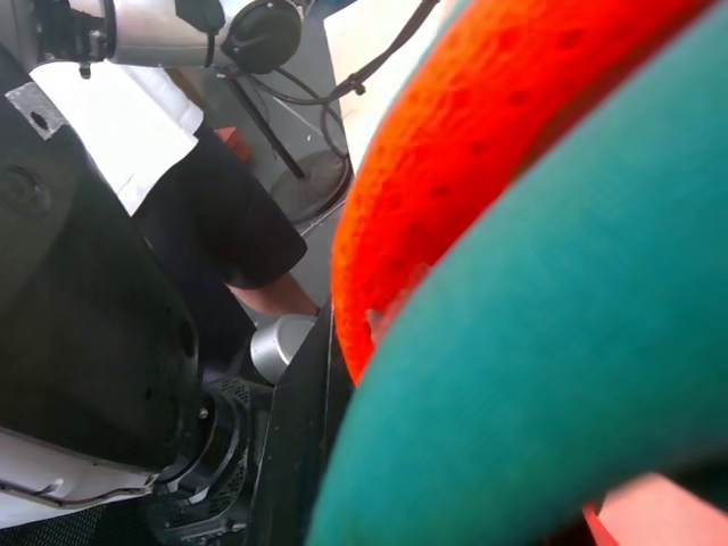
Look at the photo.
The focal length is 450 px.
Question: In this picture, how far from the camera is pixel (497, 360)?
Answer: Approx. 2 inches

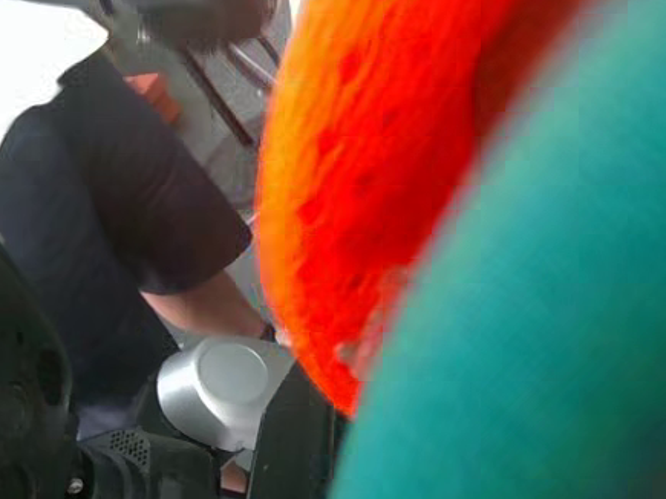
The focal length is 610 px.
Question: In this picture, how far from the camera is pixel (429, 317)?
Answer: Approx. 2 inches

